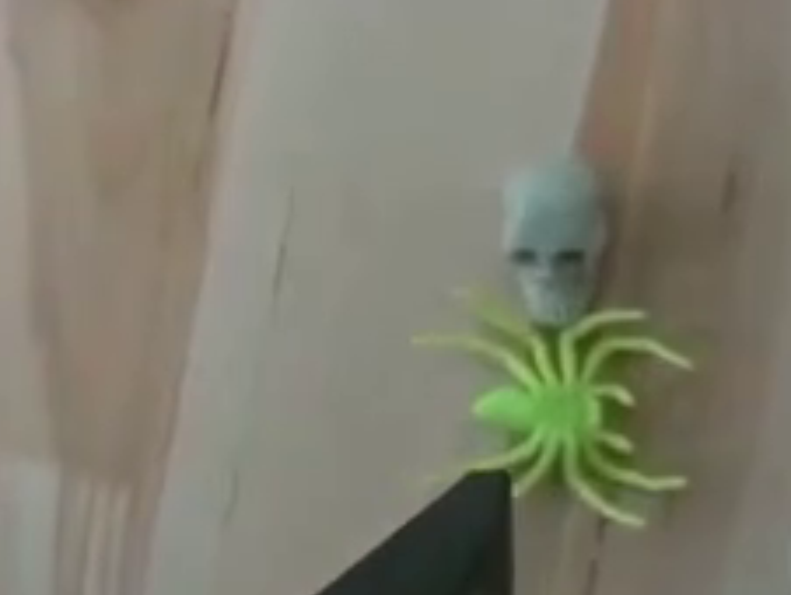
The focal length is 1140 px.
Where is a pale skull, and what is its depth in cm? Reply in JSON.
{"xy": [558, 215], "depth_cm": 13.4}
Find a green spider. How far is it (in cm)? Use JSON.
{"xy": [551, 407], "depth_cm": 13.8}
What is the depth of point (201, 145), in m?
0.14
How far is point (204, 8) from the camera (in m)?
0.14
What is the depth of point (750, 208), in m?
0.13
